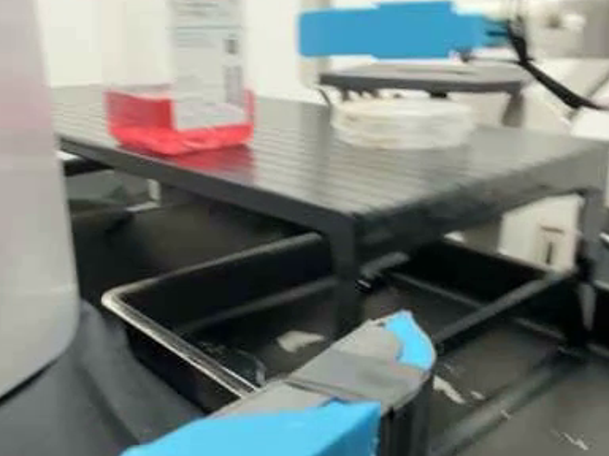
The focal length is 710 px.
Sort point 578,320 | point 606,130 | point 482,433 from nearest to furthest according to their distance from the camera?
point 482,433 < point 578,320 < point 606,130

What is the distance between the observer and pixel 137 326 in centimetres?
45.8

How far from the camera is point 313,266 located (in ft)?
1.965

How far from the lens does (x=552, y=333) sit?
20.18 inches

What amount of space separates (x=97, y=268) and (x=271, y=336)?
8.56 inches

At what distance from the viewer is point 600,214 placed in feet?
1.519

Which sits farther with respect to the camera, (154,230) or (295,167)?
(154,230)

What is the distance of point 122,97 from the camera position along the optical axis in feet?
1.388

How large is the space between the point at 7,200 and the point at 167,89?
4.49 inches

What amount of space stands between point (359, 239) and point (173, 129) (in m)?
0.163

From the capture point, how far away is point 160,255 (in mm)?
681

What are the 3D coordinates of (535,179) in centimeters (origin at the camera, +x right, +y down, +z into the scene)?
(12.5, -2.6, 38.8)

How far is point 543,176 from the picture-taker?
39.3 cm

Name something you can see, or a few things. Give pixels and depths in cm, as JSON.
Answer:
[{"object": "petri dish", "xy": [402, 119], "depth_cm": 42.7}]

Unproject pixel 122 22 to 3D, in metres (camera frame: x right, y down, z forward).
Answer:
(-0.103, -0.116, 0.409)

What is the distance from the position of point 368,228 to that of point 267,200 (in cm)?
5.9

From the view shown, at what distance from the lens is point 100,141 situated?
454 mm

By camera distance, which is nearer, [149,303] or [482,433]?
[482,433]
